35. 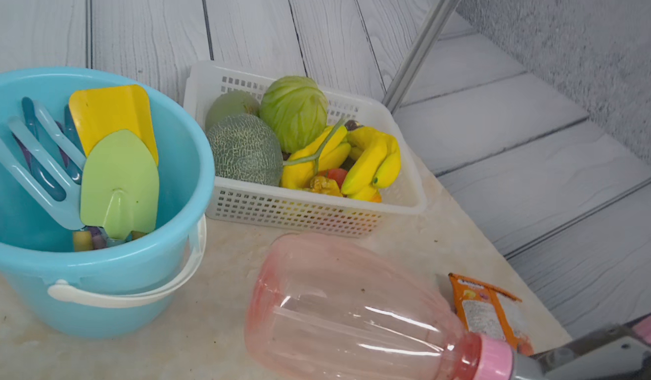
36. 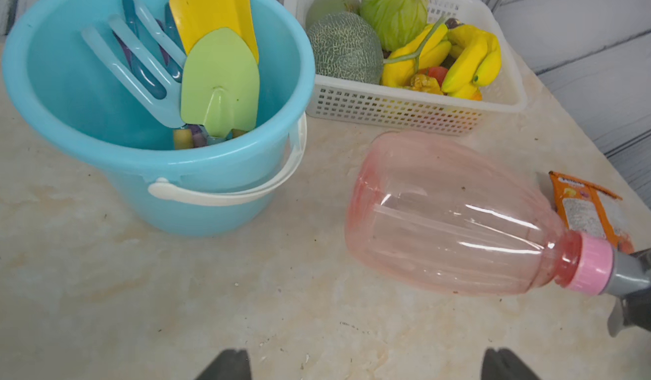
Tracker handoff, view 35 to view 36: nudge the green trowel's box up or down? Up
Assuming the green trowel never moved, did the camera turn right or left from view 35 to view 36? Left
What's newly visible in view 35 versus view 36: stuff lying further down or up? Up
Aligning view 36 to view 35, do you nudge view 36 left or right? Left
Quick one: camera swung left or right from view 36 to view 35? Right
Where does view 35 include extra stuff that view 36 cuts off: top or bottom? Top
